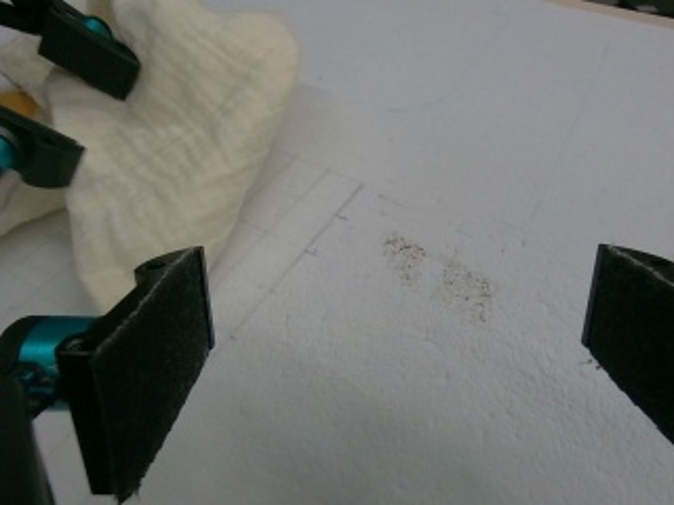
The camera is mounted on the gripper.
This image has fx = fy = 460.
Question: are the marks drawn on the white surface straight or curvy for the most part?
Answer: mostly straight

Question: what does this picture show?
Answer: a close-up of a white surface with black gripper fingers at the edges and a cream cloth on the left.

Question: the depth at the cloth seen at x=177, y=116? I need it in millimeters. A rough figure will do.
Answer: 197 mm

Question: What's the z-distance of the spot at x=525, y=379 from the camera? I need it in millimeters. A rough figure will do.
Answer: 151 mm

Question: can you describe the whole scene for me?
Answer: black gripper fingers reach in from both sides over a white, slightly textured surface with faint lines and a couple of patches of brown specks. a crinkly cream cloth is at the upper left, next to more black gripper-like parts with teal bits. there's also a small bit of orange at the left edge.

